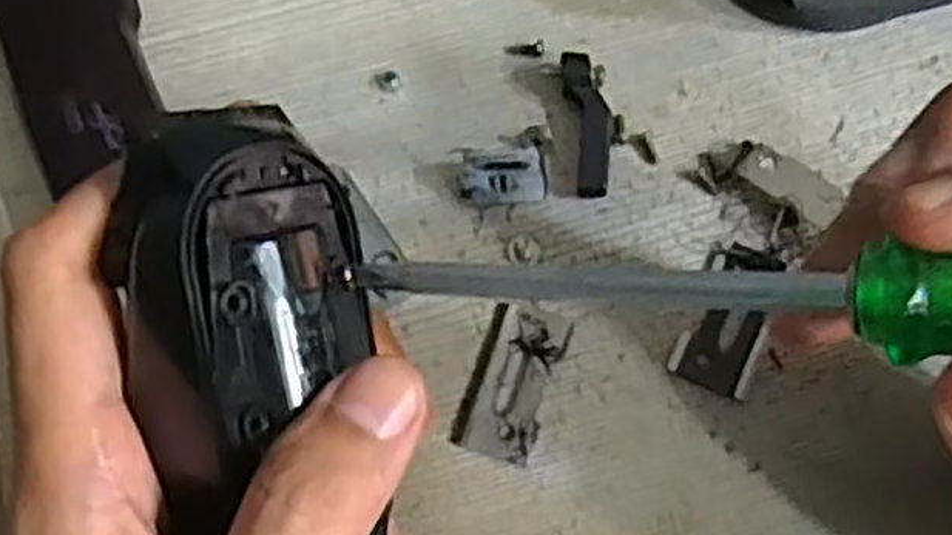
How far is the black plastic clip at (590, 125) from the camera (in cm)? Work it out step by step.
Endpoints: (578, 51), (600, 198)
Real size ≈ 4.1 cm
Apparent size = √((600 - 578)² + (198 - 51)²) = 149 px
Focal length ≈ 1080 px
Depth = focal length · real size / apparent size = 1080 · 4.1 / 149 = 29.7 cm
